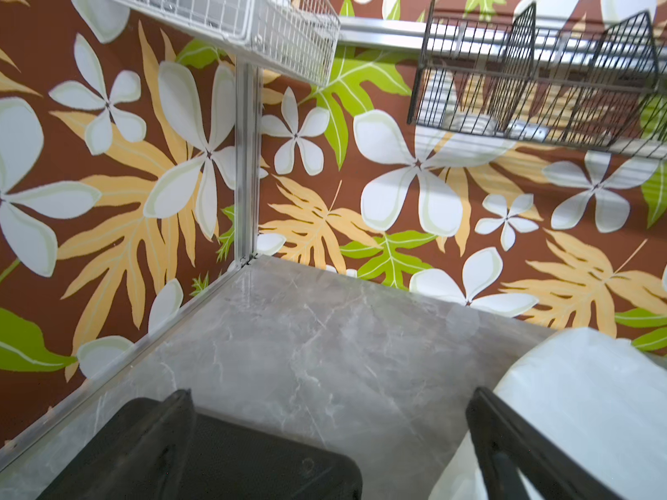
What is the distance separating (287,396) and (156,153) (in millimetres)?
324

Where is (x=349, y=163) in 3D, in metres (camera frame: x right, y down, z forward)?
(0.029, -0.152, 0.522)

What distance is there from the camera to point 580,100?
1.327ft

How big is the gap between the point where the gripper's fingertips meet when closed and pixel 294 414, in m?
0.23

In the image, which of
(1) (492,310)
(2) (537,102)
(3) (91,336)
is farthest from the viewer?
(1) (492,310)

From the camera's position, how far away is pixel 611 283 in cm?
48.9

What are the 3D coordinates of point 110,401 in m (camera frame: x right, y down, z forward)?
(-0.219, 0.139, 0.271)

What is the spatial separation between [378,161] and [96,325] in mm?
468

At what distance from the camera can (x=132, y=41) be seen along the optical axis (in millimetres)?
292

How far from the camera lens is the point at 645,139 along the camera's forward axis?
395mm

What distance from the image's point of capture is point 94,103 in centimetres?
26.9

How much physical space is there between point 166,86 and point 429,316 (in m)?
0.49

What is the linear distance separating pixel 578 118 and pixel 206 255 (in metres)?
0.63

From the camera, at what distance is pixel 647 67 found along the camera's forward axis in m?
0.36

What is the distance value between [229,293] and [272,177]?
239mm

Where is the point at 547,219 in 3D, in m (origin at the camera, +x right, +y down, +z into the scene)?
(0.361, -0.048, 0.479)

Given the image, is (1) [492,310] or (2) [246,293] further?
(1) [492,310]

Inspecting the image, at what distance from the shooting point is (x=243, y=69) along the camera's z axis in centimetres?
47.9

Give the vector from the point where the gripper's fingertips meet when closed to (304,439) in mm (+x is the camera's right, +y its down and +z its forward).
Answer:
(-26, 121, 174)

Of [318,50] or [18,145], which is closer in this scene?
[18,145]

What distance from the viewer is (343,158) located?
522 millimetres

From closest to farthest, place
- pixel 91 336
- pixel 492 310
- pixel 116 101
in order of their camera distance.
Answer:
pixel 116 101 < pixel 91 336 < pixel 492 310

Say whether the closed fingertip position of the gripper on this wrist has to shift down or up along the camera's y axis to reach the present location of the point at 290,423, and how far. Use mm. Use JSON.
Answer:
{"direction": "down", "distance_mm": 113}

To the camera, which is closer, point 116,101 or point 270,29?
point 270,29

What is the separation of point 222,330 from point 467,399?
1.054 feet

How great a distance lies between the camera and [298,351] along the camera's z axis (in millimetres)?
368

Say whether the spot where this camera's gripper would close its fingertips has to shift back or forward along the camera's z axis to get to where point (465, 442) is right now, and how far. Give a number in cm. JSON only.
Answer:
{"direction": "forward", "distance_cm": 7.9}
